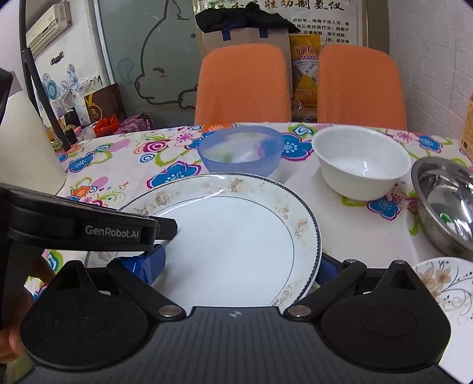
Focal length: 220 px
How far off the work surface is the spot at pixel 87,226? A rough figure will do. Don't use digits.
eleven centimetres
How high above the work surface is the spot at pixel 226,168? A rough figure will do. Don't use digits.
four centimetres
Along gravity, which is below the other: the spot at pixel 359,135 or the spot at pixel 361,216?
the spot at pixel 361,216
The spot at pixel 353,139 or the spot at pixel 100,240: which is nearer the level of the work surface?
the spot at pixel 353,139
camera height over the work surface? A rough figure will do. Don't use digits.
sixteen centimetres
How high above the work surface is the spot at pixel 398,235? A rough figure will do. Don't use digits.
zero centimetres
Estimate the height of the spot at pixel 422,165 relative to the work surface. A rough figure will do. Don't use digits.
four centimetres
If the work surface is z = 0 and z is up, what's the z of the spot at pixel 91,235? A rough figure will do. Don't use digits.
ten centimetres
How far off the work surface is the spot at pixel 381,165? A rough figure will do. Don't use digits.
two centimetres
